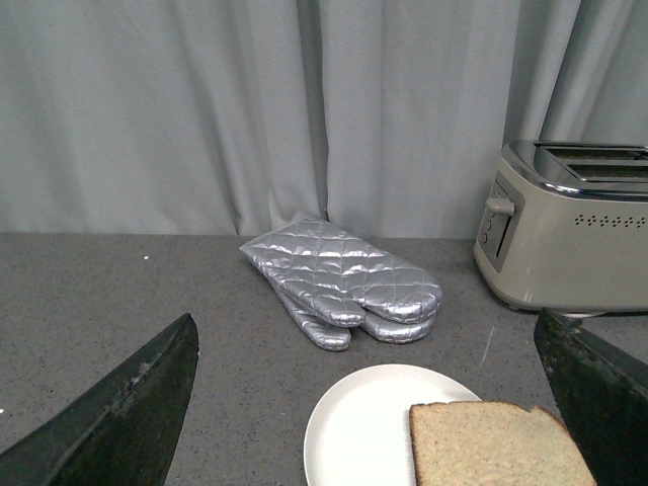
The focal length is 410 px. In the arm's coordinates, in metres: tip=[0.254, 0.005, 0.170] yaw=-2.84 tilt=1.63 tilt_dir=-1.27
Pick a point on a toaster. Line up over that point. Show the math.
Toaster: pixel (561, 245)
Spot straight below the gripper: below the picture
Gap right in the picture ≈ 0.268 m
Gap up in the picture ≈ 0.332 m
Picture right, in the arm's axes = (cos(yaw), sin(yaw)) = (cos(-2.84), sin(-2.84)) = (-0.955, -0.297)
Picture up, in the arm's axes = (-sin(yaw), cos(yaw)) = (0.297, -0.955)
Move = gap right × picture right + gap up × picture up = 0.268 × (-0.955, -0.297) + 0.332 × (0.297, -0.955) = (-0.157, -0.397) m
Goal = tip + move = (0.254, 0.005) + (-0.157, -0.397) = (0.097, -0.392) m
Length of the move = √((-0.157)² + (-0.397)²) = 0.427 m
Lined up already (within 0.02 m)? 0.427 ≥ 0.02, so no
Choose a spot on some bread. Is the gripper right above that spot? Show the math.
Bread: pixel (467, 442)
Spot straight below the gripper: below the picture
Gap right in the picture ≈ 0.125 m
Gap up in the picture ≈ 0.160 m
Picture right, in the arm's axes = (cos(yaw), sin(yaw)) = (cos(-2.84), sin(-2.84)) = (-0.955, -0.297)
Picture up, in the arm's axes = (-sin(yaw), cos(yaw)) = (0.297, -0.955)
Move = gap right × picture right + gap up × picture up = 0.125 × (-0.955, -0.297) + 0.160 × (0.297, -0.955) = (-0.072, -0.190) m
Goal = tip + move = (0.254, 0.005) + (-0.072, -0.190) = (0.182, -0.185) m
Length of the move = √((-0.072)² + (-0.190)²) = 0.203 m
Lined up (within 0.02 m)? 0.203 ≥ 0.02, so no
